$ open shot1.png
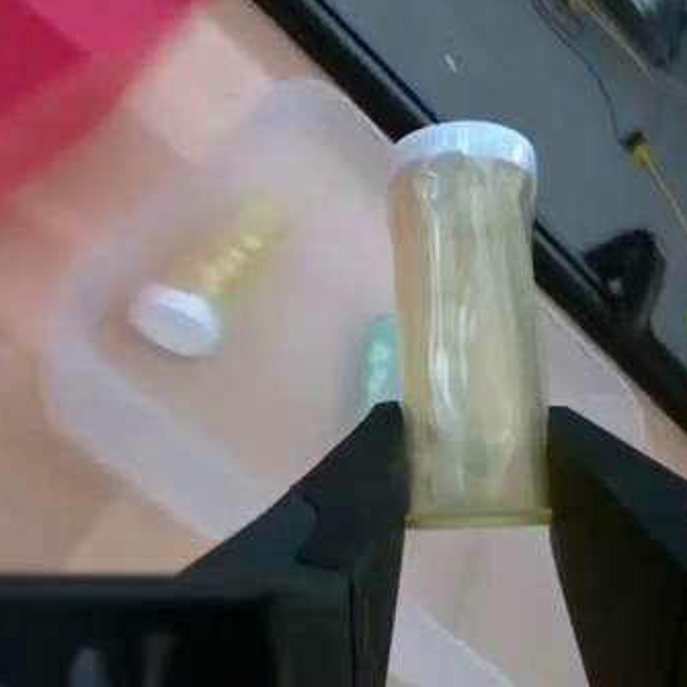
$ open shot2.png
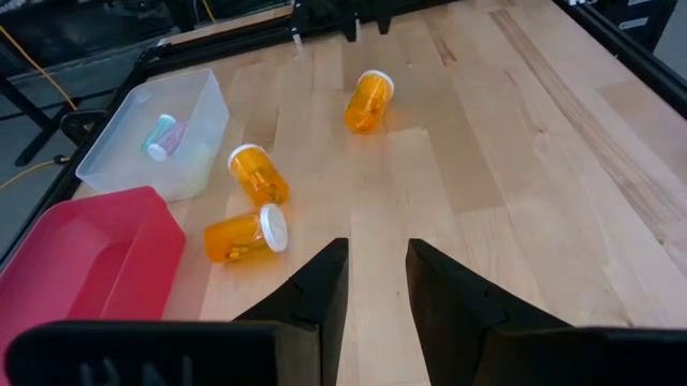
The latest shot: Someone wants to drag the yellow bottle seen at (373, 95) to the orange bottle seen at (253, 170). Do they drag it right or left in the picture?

Left.

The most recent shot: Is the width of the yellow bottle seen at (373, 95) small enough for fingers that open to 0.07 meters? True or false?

True.

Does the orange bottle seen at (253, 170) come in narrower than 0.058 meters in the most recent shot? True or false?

True.

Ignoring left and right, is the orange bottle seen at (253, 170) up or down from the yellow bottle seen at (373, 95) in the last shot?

Down.

